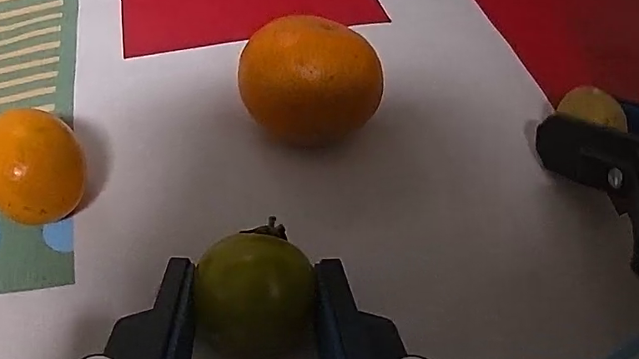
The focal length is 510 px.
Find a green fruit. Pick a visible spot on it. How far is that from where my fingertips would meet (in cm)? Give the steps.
Where the fingertips would meet: at (252, 277), depth ≈ 13.1 cm
Green fruit: at (252, 282), depth ≈ 10.4 cm
Ahead = object depth - fingertip depth = 10.4 - 13.1 = -2.7 cm
Right of the fingertips ≈ 0.0 cm
Down from the fingertips ≈ -0.6 cm
Distance = √(ahead² + right² + down²) = √((-2.7)² + 0.0² + (-0.6)²) = 2.8 cm
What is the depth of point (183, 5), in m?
0.198
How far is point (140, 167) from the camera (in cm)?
15.3
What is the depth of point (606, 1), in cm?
20.8
